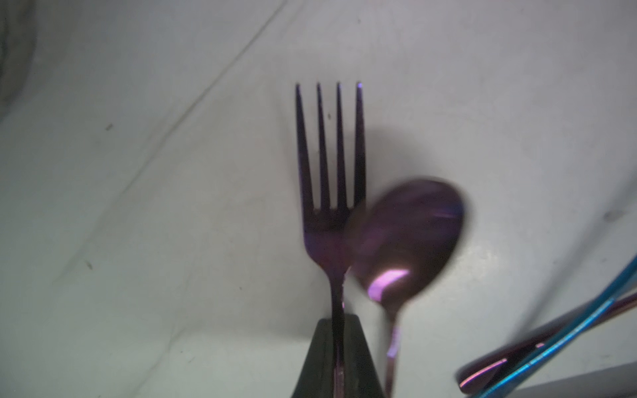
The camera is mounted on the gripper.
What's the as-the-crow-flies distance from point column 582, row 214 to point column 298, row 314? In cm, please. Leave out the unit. 11.3
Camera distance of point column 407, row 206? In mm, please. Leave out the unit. 77
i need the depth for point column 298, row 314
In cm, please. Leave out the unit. 9.3
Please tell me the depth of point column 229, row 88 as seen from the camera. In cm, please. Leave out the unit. 7.0
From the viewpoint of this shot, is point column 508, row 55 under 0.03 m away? no
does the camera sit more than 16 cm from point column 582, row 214 no
